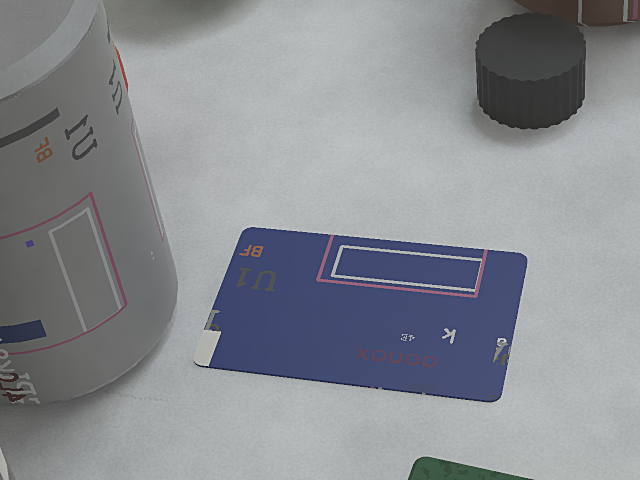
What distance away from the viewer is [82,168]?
0.34 meters

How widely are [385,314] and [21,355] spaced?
10.0 cm

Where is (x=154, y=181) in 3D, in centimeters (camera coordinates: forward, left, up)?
(44.6, 5.2, 1.8)

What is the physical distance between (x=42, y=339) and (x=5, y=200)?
4.9 cm

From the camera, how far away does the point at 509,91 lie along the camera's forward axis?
1.423ft

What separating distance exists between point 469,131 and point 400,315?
79mm

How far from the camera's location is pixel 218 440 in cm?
37.2

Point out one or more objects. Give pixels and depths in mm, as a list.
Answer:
- card [366,313]: 396 mm

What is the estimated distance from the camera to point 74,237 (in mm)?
347

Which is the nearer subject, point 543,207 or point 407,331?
point 407,331

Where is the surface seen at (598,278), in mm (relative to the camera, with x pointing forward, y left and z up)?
(396, -78, -11)

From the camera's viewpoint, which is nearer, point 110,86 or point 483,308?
point 110,86

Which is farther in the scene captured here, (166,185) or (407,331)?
(166,185)

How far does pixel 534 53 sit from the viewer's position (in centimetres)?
43.7

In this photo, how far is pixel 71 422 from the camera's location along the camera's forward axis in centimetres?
38.2

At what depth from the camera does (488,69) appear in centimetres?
43.4

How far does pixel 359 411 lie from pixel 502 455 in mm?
40

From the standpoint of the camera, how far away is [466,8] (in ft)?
1.61
